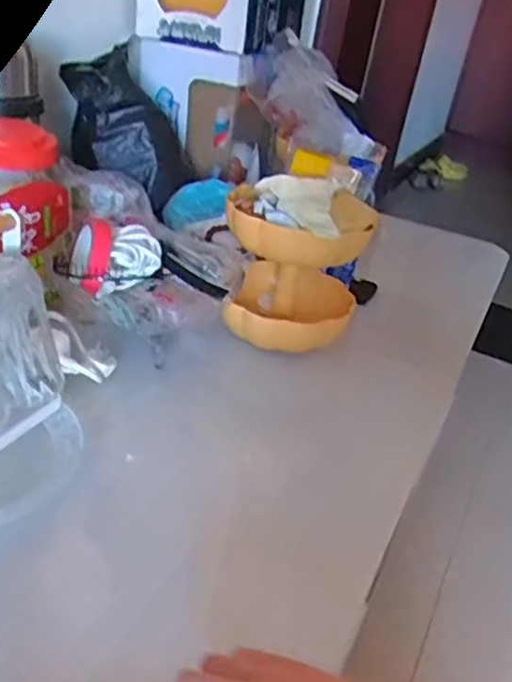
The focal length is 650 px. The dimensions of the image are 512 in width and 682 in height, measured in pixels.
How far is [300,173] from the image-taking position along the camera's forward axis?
82.3cm

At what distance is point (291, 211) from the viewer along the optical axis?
777 millimetres

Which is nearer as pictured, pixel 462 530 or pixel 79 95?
pixel 79 95

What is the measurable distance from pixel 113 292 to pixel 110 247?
2.32 inches

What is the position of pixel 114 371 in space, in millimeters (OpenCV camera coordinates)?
(-161, 35, 730)

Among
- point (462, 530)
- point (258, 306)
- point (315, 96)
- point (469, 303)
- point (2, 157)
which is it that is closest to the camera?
point (2, 157)

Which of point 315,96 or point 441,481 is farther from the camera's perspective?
point 441,481

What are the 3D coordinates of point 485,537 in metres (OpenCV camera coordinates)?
(0.616, 0.531, 1.792)

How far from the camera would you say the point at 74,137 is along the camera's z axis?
106.3 cm

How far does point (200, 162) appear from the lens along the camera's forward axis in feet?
4.127

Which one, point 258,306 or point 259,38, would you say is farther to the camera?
point 259,38

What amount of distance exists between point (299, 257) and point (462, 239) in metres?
0.685

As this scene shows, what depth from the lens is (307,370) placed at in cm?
101.4

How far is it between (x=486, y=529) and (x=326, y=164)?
1.323 m

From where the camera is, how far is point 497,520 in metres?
1.804

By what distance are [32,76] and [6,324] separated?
1.503 feet

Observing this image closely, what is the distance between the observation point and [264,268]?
3.027ft

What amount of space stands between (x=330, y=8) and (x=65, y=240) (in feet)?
4.648

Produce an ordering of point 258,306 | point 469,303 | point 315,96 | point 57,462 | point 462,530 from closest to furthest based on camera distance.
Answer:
1. point 57,462
2. point 258,306
3. point 315,96
4. point 469,303
5. point 462,530

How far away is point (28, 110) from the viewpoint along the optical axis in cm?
86.4

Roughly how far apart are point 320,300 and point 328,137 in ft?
1.077

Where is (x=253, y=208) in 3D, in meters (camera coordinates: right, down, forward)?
(-0.004, -0.157, 0.777)

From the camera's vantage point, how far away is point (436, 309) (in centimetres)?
122.1
